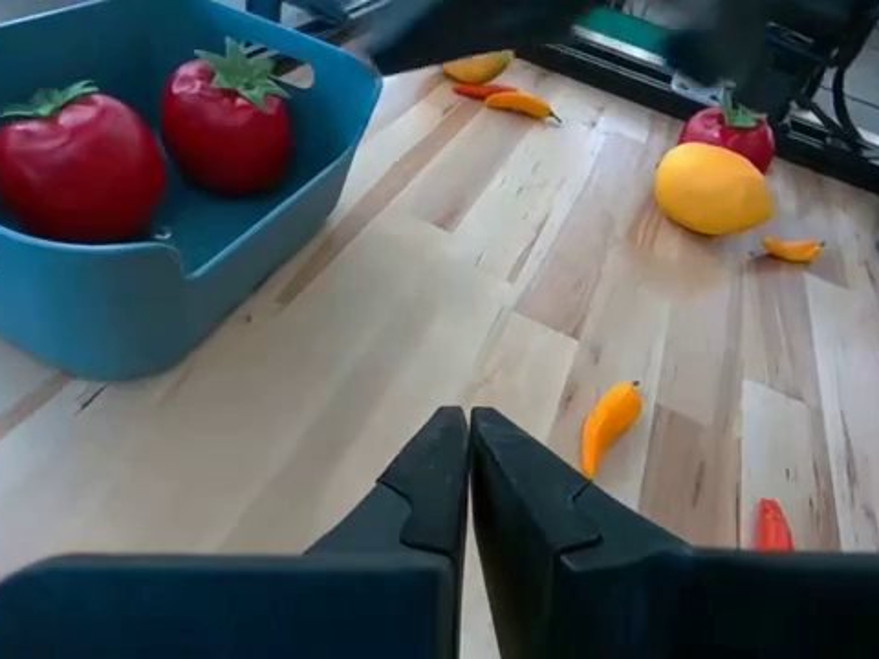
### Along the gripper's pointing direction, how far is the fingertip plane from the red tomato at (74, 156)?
Approx. 5.8 inches.

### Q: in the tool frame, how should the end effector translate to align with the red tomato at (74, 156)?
Correction is 5.8 inches to the left and 1.7 inches up.

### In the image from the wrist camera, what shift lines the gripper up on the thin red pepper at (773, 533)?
It needs 5.3 inches to the right and 4.1 inches down.

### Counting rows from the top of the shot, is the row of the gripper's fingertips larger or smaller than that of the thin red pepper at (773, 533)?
The row number is smaller for the gripper's fingertips.

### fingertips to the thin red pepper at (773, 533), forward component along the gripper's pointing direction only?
4.0 inches or so.

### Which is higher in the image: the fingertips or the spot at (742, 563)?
In the image, the fingertips appear higher than the spot at (742, 563).

